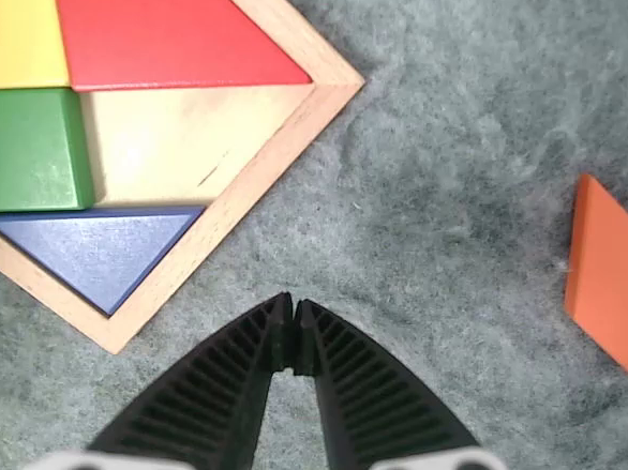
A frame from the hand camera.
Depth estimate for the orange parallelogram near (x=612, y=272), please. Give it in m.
0.15 m
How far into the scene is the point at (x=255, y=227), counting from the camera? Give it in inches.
6 in
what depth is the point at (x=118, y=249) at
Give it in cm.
15 cm
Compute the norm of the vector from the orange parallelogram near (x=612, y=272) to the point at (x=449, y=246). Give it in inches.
2 in
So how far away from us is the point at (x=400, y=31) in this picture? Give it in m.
0.14 m
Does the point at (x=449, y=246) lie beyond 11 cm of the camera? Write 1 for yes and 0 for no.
1
